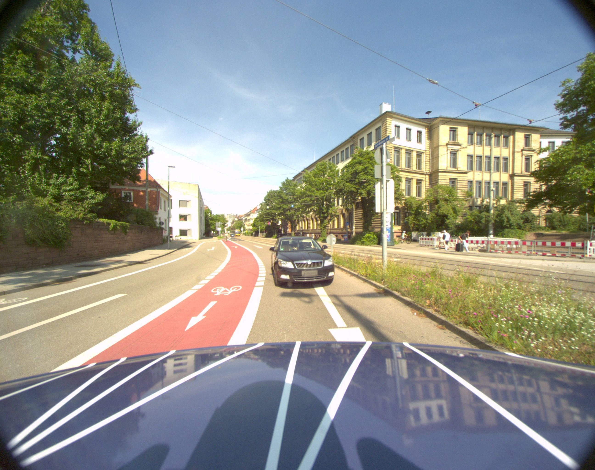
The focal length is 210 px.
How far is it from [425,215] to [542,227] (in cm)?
2285

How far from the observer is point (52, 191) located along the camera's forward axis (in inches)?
522

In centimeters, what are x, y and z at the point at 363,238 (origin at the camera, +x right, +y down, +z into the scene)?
(853, 19, 2732)

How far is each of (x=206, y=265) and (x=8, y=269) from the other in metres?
7.33

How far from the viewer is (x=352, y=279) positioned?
710 cm

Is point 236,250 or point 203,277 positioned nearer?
point 203,277

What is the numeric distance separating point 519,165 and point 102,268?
55.7 m

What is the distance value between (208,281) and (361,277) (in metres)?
5.44

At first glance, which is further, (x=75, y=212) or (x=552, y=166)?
(x=552, y=166)

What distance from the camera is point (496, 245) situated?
1657 centimetres

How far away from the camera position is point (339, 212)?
144 feet

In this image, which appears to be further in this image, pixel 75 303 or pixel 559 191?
pixel 559 191

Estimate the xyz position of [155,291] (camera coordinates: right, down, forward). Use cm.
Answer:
(-444, 167, 647)

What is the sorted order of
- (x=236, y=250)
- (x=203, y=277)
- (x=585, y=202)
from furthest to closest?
(x=585, y=202)
(x=236, y=250)
(x=203, y=277)

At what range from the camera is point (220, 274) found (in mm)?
8960

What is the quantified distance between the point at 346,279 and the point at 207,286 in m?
4.74

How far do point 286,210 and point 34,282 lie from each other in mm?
46946

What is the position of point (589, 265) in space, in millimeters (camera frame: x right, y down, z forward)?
(15389, 1491, 11046)

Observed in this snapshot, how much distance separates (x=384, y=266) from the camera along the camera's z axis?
21.7 ft

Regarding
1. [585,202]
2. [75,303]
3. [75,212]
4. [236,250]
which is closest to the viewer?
[75,303]

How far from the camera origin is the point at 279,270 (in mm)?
5782

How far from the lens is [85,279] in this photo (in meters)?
8.73

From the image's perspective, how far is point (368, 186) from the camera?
77.0ft
